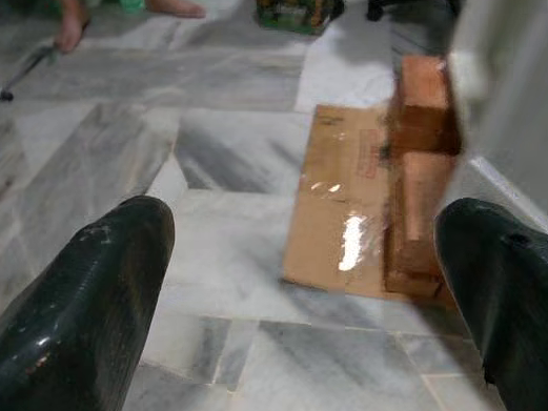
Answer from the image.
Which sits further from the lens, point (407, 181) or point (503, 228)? Point (407, 181).
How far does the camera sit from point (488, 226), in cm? 8.1 centimetres.
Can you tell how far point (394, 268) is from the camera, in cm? 81.7 centimetres.
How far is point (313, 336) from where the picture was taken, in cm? 81.4 centimetres.
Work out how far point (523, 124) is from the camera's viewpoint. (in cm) 46.5 centimetres.
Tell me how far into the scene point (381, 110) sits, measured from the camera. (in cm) 121.6 centimetres.
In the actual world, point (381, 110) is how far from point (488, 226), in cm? 119.8 centimetres.
